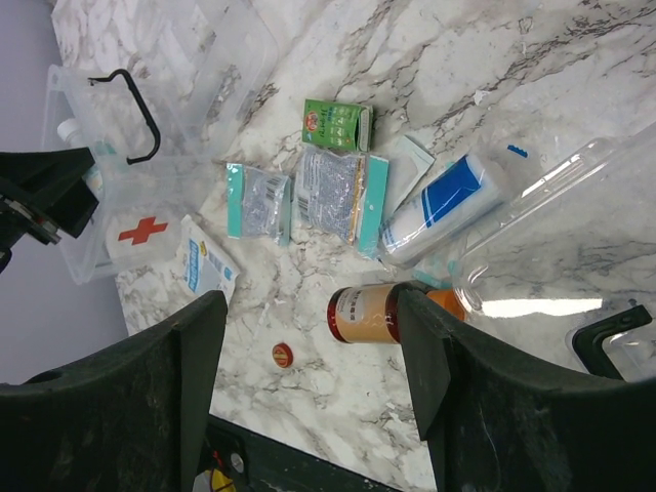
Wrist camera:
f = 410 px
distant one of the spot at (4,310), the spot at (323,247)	spot at (4,310)
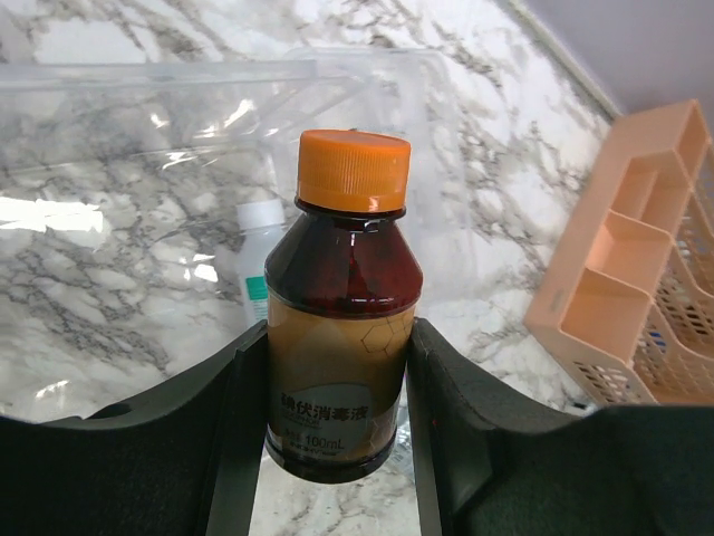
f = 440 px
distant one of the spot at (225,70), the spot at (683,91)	spot at (683,91)
